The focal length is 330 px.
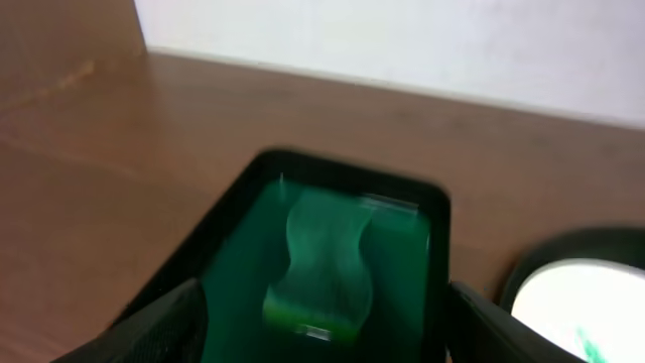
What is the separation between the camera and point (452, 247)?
0.300 meters

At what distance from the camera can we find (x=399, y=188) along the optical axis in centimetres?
31.7

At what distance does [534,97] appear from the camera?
51.5 centimetres

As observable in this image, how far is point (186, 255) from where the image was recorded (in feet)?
0.798

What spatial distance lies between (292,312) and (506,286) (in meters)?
0.168

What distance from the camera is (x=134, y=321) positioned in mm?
67

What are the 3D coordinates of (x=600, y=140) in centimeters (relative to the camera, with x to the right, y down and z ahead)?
(39.8, -6.0, 46.8)

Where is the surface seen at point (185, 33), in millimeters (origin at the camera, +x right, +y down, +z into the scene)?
(-260, -277, 607)

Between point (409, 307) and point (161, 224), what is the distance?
23.0cm

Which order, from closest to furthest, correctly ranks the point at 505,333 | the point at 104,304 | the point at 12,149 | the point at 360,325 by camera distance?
the point at 505,333
the point at 360,325
the point at 104,304
the point at 12,149

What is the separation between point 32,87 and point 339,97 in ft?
1.502

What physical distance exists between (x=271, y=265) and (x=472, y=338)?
21.1cm

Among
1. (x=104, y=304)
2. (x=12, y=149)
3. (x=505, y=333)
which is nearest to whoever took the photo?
(x=505, y=333)

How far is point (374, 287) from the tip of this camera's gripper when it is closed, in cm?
17.6

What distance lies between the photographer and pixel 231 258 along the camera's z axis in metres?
0.274

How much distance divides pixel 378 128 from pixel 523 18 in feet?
0.845

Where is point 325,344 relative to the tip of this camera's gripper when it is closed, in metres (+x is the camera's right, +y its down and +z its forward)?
(0.001, 0.076, 0.126)

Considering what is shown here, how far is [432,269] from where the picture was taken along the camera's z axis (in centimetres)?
27.0

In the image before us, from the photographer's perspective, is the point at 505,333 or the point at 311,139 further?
the point at 311,139

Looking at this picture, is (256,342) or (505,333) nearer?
(505,333)

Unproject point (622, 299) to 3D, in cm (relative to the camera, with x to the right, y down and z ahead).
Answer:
(23.3, 9.2, 25.4)

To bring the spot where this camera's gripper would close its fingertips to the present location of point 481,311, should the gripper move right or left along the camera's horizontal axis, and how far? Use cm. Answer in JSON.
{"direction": "right", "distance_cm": 3.6}

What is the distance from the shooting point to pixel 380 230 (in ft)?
1.004

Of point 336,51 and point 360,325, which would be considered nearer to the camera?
point 360,325

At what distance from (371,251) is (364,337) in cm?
7.7

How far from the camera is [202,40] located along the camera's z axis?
607 mm

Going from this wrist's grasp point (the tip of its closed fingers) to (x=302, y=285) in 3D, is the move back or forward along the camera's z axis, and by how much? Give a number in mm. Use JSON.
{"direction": "forward", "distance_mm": 133}
